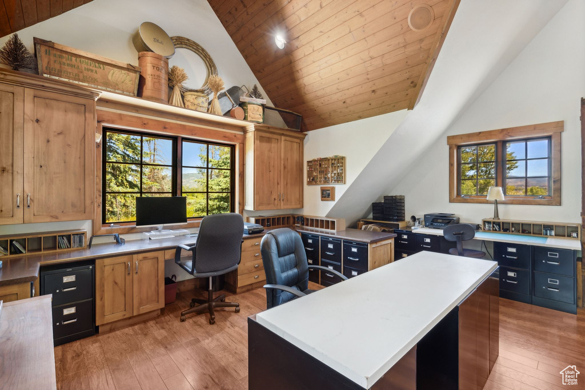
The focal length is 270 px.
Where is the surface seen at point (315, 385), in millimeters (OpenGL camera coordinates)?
(84, -689, -979)

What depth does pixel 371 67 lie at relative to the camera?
124 inches

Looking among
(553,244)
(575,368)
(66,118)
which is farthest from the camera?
(553,244)

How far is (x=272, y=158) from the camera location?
4219mm

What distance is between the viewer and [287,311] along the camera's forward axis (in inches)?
51.5

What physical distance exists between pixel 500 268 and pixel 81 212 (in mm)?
4930

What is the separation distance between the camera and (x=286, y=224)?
4723 millimetres

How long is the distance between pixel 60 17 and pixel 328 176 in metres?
3.59

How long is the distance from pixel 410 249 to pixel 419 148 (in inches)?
62.4

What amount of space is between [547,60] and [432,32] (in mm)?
2260

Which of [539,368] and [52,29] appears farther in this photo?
[52,29]

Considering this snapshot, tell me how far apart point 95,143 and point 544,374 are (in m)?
4.39

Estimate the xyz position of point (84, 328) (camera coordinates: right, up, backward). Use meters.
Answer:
(-1.94, -1.25, -2.53)

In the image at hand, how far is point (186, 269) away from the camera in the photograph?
287 cm

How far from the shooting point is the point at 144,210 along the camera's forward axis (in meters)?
3.20

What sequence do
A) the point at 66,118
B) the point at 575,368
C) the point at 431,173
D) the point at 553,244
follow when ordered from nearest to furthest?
the point at 575,368 < the point at 66,118 < the point at 553,244 < the point at 431,173

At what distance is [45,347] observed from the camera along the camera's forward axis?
103 centimetres

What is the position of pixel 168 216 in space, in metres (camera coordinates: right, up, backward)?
(-1.54, -0.27, -3.36)

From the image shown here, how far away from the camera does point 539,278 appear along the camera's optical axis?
323 centimetres

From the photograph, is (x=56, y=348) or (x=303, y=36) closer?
(x=56, y=348)

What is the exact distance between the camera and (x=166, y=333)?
2.65 meters

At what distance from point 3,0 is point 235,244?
2676 mm
